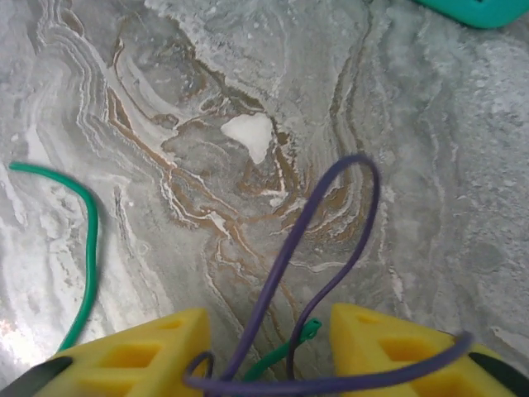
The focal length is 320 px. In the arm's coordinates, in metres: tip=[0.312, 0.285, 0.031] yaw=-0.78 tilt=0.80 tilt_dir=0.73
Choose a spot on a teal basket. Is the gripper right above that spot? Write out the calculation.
Teal basket: pixel (485, 14)
Where the gripper would land: (267, 320)
Gap right in the picture ≈ 0.094 m
Gap up in the picture ≈ 0.120 m
Picture right, in the arm's axes = (cos(yaw), sin(yaw)) = (cos(-0.78), sin(-0.78)) = (0.711, -0.703)
Picture up, in the arm's axes = (-sin(yaw), cos(yaw)) = (0.703, 0.711)
Move = gap right · picture right + gap up · picture up = 0.094 · (0.711, -0.703) + 0.120 · (0.703, 0.711) = (0.151, 0.019) m
Target = tip + move = (0.312, 0.285) + (0.151, 0.019) = (0.463, 0.304) m
Length of the move = √(0.151² + 0.019²) = 0.152 m
Lined up (within 0.02 m)? 0.152 ≥ 0.02, so no
